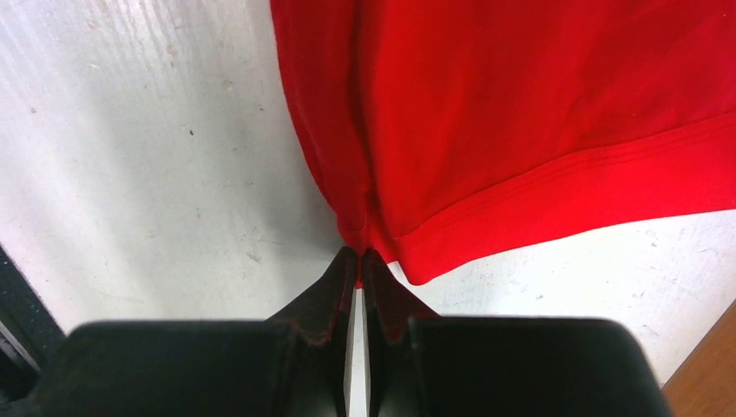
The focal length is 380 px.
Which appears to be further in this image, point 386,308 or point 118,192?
point 118,192

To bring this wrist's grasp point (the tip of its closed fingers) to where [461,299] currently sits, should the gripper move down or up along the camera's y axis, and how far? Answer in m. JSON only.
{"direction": "down", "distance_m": 0.025}

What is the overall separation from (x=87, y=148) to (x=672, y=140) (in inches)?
8.11

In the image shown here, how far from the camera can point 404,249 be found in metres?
0.14

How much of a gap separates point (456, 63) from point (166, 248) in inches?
4.53

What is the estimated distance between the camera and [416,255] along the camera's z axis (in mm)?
145

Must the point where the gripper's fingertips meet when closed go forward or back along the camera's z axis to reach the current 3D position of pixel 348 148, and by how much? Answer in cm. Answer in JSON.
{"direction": "back", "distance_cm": 3.2}

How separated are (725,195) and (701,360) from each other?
167 millimetres

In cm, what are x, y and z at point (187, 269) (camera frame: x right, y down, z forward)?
(-6.6, 2.3, 13.9)

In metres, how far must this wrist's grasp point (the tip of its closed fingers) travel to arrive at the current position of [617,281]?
0.15

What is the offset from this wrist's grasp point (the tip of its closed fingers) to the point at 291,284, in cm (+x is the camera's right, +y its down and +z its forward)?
(-2.7, 1.3, 0.4)

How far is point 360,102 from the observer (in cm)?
11.0

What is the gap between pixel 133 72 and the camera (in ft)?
0.34

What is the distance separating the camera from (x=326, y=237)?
0.475 feet

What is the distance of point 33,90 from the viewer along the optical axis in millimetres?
99

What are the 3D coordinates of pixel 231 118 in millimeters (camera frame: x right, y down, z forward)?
(-41, -27, 115)

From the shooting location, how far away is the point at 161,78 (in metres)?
0.10

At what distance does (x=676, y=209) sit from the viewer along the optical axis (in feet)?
0.54

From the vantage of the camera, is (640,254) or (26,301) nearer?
(26,301)

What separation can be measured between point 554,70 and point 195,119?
0.11m

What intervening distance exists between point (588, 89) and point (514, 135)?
30mm

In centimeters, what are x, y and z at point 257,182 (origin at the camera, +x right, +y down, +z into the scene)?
(-3.6, -0.9, 12.7)

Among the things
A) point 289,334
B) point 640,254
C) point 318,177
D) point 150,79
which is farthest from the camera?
point 640,254

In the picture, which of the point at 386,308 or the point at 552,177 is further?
the point at 552,177

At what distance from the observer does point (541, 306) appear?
0.20 m

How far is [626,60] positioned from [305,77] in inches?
4.23

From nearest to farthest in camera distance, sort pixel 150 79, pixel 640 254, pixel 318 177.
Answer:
pixel 150 79 < pixel 318 177 < pixel 640 254
